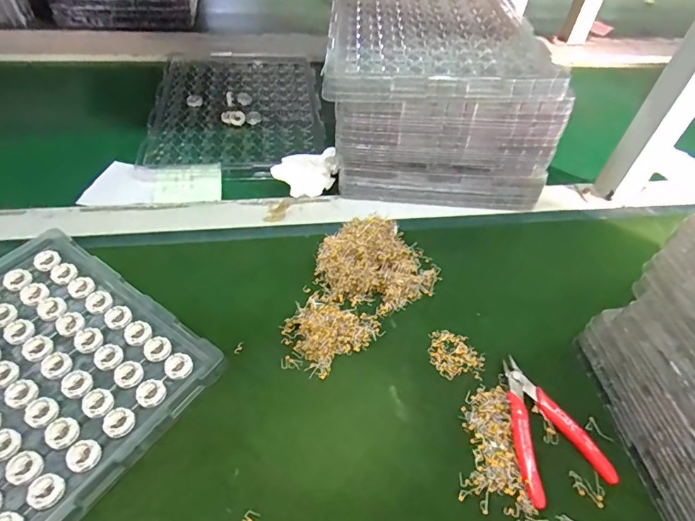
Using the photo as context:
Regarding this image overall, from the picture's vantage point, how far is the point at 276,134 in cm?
66.6

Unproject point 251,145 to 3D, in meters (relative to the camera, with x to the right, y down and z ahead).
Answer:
(-0.138, -0.167, 0.638)

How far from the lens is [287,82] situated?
30.27 inches

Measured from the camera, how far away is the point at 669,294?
1.114 feet

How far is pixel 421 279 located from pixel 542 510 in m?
0.23

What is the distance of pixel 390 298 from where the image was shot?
1.540 feet

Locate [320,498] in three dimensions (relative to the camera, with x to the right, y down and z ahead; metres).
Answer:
(-0.022, 0.189, 0.352)

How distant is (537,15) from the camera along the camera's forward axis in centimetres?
134.1

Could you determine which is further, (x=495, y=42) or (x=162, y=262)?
(x=495, y=42)

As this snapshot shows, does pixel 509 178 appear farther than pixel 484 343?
Yes

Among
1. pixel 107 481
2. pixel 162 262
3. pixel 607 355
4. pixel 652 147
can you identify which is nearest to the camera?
pixel 107 481

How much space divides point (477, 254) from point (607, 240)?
0.17 metres

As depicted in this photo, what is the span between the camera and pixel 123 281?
0.45m

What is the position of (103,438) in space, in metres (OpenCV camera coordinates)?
(-0.196, 0.142, 0.355)

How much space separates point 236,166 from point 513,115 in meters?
0.35

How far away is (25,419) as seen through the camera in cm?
35.4

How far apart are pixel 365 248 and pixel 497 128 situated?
8.09 inches

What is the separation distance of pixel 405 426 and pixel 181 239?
1.034ft

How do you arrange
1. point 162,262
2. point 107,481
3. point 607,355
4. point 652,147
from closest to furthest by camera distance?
1. point 107,481
2. point 607,355
3. point 162,262
4. point 652,147

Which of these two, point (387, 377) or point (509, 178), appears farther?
point (509, 178)

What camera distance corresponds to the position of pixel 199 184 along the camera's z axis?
0.58 metres

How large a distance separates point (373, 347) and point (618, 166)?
40.9cm

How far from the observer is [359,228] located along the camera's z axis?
0.50 meters
